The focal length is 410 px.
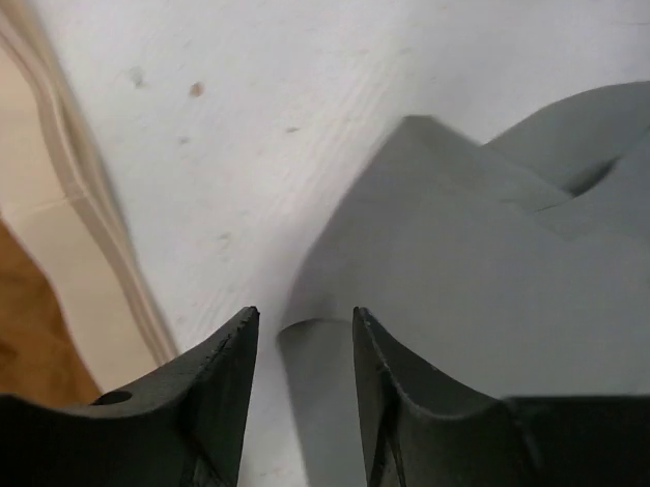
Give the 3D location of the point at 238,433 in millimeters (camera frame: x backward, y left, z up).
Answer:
(-110, 24, -52)

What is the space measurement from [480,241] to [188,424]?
0.537 ft

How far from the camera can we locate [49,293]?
0.598 ft

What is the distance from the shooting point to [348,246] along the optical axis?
19.2cm

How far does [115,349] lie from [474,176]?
0.616ft

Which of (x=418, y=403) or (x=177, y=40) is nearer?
(x=418, y=403)

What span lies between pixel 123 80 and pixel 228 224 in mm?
83

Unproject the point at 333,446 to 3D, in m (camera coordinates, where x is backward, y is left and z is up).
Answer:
(-0.194, -0.004, -0.098)

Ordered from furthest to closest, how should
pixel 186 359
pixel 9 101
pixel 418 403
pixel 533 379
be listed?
pixel 533 379, pixel 9 101, pixel 186 359, pixel 418 403

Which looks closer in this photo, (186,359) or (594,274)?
(186,359)

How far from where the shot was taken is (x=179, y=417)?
0.211 ft

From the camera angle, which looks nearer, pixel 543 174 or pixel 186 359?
pixel 186 359

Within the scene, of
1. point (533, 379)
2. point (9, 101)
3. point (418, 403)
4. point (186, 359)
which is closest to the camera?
point (418, 403)

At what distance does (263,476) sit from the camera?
0.631 ft

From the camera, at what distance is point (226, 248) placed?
19.0 cm

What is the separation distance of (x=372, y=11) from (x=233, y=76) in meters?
0.073

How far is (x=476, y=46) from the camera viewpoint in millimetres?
193

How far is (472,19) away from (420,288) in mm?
132

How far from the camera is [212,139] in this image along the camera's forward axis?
18.9cm

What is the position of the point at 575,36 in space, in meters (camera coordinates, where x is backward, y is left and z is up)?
(-0.195, -0.123, 0.101)

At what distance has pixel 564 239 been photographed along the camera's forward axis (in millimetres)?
197

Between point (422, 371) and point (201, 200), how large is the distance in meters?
0.137

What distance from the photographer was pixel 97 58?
187 mm
